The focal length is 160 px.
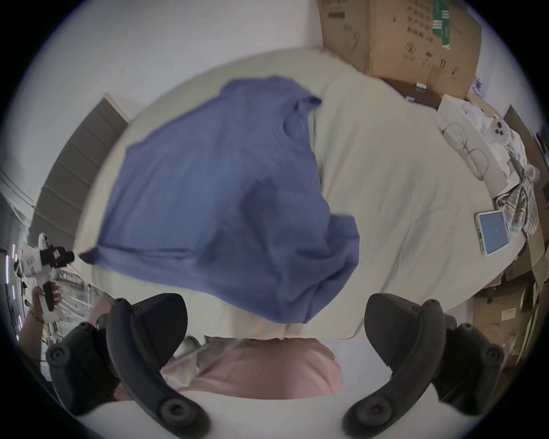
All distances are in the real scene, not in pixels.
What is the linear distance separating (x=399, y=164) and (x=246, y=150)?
0.808ft

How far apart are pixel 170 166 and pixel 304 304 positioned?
1.120ft

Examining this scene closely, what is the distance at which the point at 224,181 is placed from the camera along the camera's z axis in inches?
9.38

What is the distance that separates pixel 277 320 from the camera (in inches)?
5.94

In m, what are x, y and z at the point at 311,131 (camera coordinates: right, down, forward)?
(0.062, -0.151, 0.245)

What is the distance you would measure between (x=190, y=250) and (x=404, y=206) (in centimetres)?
30.6

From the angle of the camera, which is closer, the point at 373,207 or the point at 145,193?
the point at 373,207

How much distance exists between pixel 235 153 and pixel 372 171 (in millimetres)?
213

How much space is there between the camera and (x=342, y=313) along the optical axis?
0.484 feet

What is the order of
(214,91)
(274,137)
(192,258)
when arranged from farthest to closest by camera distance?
(214,91) → (274,137) → (192,258)

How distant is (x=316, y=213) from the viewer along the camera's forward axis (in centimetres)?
18.7

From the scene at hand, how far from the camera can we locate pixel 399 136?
0.210 metres

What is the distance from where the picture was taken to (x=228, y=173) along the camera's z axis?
0.240 meters

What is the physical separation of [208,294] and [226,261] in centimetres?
5.3

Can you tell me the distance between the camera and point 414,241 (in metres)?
0.151

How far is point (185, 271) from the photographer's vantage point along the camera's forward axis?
0.202 meters

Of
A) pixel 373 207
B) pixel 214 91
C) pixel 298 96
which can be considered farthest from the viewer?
pixel 214 91

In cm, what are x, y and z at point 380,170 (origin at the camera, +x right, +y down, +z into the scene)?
(15.2, -7.1, 19.5)

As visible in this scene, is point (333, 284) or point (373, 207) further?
point (373, 207)

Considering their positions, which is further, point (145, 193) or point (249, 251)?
point (145, 193)

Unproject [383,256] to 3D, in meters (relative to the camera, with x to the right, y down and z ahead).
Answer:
(0.126, 0.042, 0.157)

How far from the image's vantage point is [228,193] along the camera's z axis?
230mm

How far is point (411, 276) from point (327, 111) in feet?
1.001
